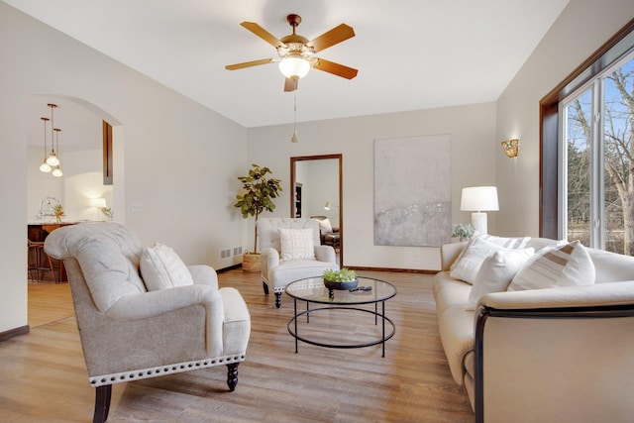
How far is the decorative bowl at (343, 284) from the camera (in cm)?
238.5
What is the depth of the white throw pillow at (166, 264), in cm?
179.2
